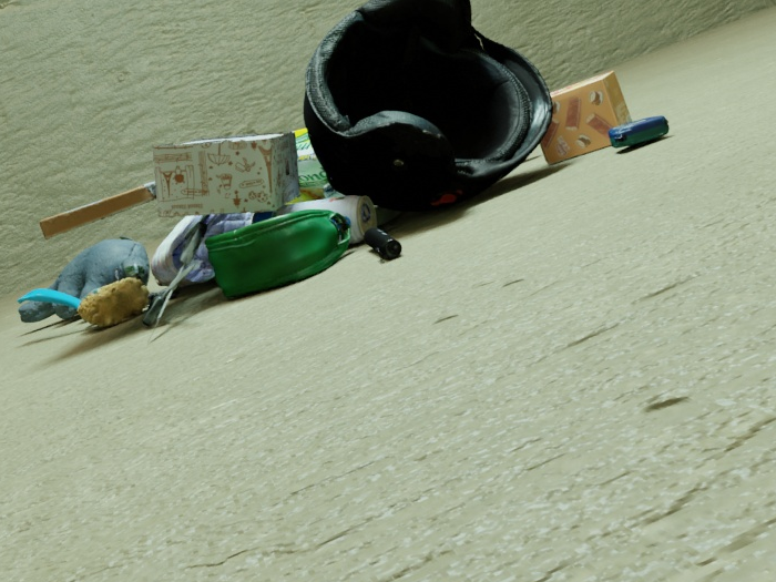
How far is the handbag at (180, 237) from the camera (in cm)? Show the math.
Opposite edges: (153, 276), (252, 213)
Actual span ≈ 15.1 cm
Span in pixels = √((252 − 153)² + (276 − 213)²) = 117 px
Focal length ≈ 1020 px
Depth = focal length × actual span / span in pixels = 1020 × 15.1 / 117 = 131.6 cm
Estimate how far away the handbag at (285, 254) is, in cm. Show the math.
Opposite edges: (212, 269), (348, 232)
Actual span ≈ 14.6 cm
Span in pixels = √((348 − 212)² + (269 − 232)²) = 141 px
Depth = focal length × actual span / span in pixels = 1020 × 14.6 / 141 = 105.6 cm
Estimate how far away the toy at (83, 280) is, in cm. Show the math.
Opposite edges: (19, 315), (146, 251)
Actual span ≈ 20.3 cm
Span in pixels = √((146 − 19)² + (315 − 251)²) = 142 px
Depth = focal length × actual span / span in pixels = 1020 × 20.3 / 142 = 145.8 cm
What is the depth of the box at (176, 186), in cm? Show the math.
Opposite edges: (40, 222), (300, 191)
Actual span ≈ 29.0 cm
Span in pixels = √((300 − 40)² + (222 − 191)²) = 262 px
Depth = focal length × actual span / span in pixels = 1020 × 29.0 / 262 = 112.9 cm
